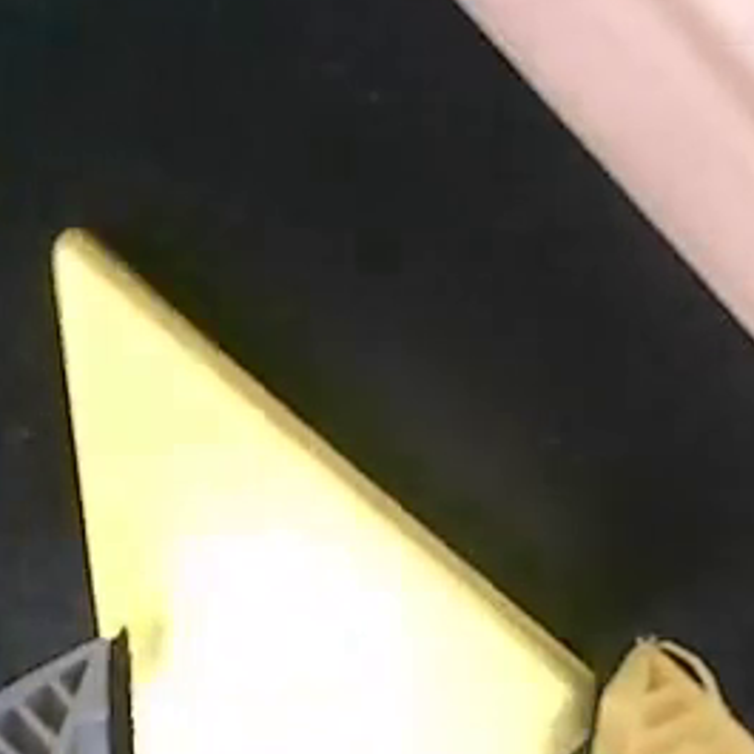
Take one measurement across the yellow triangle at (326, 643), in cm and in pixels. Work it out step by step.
True size ≈ 3.7 cm
Edge pixels: (131, 668), (529, 618)
Size in the image = √((529 - 131)² + (668 - 618)²) = 401 px
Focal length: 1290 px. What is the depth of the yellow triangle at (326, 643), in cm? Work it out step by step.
Distance = focal length · true size / size in the image = 1290 · 3.7 / 401 = 11.9 cm
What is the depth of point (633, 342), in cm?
11.8
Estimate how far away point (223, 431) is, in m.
0.113
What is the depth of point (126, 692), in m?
0.119
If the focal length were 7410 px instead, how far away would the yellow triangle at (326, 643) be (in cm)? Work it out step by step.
Distance = focal length · true size / size in the image = 7410 · 3.7 / 401 = 68.4 cm
